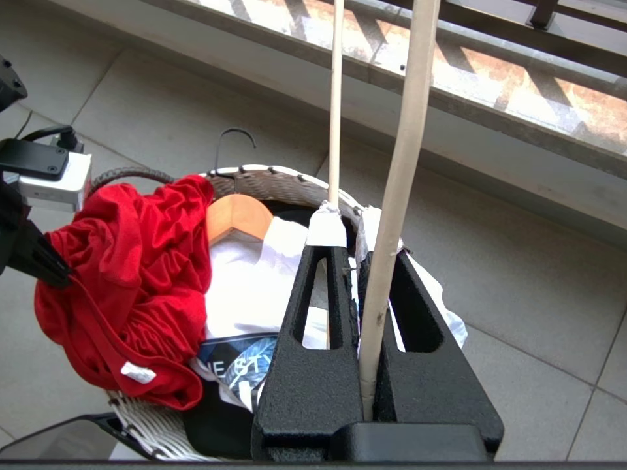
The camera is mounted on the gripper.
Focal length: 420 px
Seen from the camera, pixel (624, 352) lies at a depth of 67cm.
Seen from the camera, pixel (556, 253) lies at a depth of 73cm.
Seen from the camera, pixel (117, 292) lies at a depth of 39cm.
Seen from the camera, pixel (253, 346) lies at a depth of 43cm.
